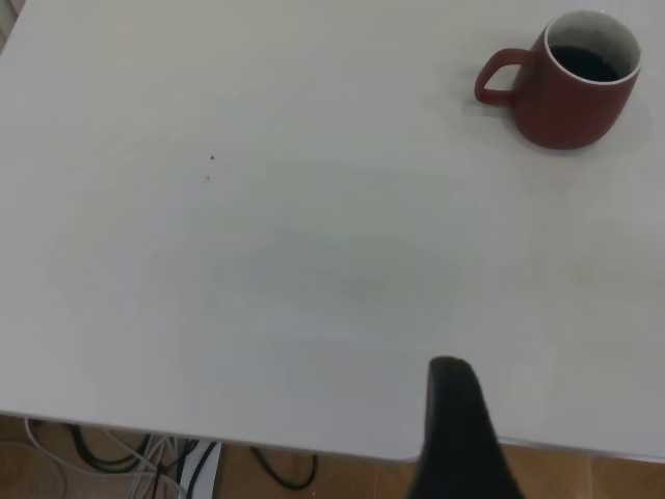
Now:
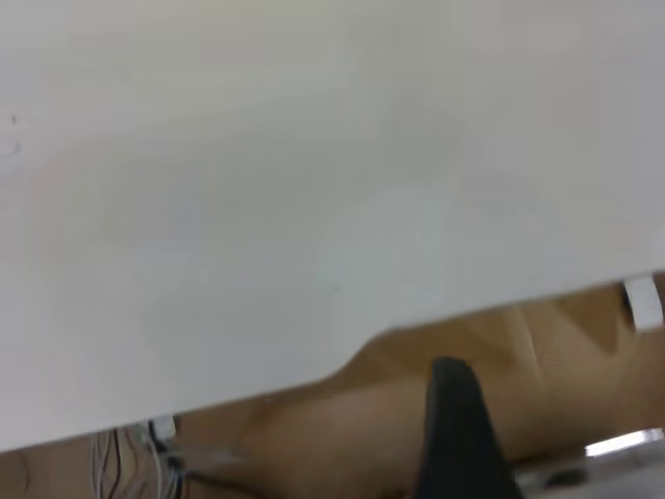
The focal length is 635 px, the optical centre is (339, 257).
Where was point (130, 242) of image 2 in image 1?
[268, 282]
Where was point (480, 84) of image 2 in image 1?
[621, 243]
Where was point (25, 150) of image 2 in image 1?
[212, 183]
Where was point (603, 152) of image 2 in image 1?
out of view
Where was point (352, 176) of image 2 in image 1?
[479, 286]
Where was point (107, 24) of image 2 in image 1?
[310, 108]
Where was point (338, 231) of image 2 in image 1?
[452, 330]
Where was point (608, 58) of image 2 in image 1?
out of view
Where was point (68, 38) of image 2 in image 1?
[275, 110]
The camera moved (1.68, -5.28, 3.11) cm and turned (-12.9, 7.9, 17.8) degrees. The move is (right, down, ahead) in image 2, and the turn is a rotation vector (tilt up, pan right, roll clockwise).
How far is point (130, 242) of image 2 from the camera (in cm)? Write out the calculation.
Match in image 1: (268, 282)
Lens distortion: small
Without the rotation = (268, 282) rotated by (12.9, -7.9, -17.8) degrees = (166, 174)
Parallax in y = 174 − 242 = -68 px
Pixels from centre = 174 − 257 = -83 px
Depth = (focal length × move down − pixels from centre × move ahead) / parallax = (635 × (-5.28) − (-83) × 3.11) / (-68) = (-3352.8 − (-258.13)) / (-68) = -3094.67 / (-68) = 45.5 cm
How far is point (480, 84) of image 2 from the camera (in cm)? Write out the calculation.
Match in image 1: (621, 243)
Lens distortion: small
Without the rotation = (621, 243) rotated by (12.9, -7.9, -17.8) degrees = (493, 30)
Parallax in y = 30 − 84 = -54 px
Pixels from centre = 30 − 257 = -227 px
Depth = (focal length × move down − pixels from centre × move ahead) / parallax = (635 × (-5.28) − (-227) × 3.11) / (-54) = (-3352.8 − (-705.97)) / (-54) = -2646.83 / (-54) = 49.0 cm
